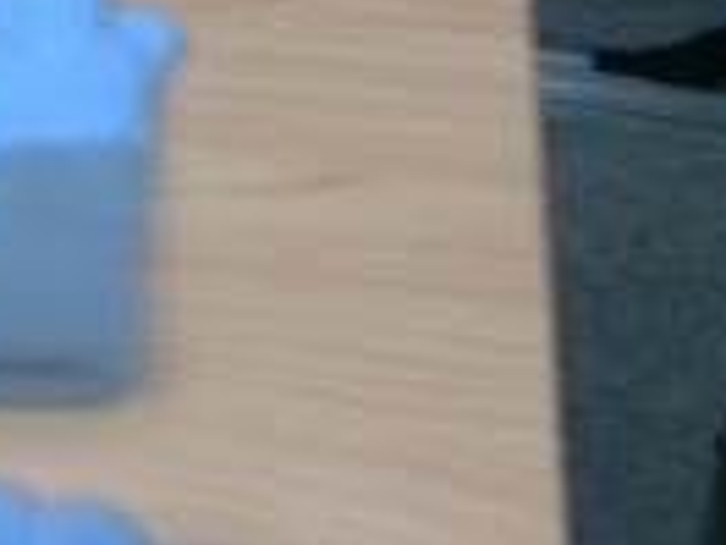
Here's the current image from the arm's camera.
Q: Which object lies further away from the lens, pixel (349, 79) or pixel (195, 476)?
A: Pixel (349, 79).
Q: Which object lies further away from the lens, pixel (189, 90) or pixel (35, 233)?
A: Pixel (189, 90).
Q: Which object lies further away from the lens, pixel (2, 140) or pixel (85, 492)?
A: Pixel (2, 140).
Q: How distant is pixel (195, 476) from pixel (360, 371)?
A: Approximately 0.04 m.
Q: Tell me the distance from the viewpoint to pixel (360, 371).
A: Approximately 0.24 m.
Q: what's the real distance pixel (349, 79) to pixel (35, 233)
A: Approximately 0.10 m.
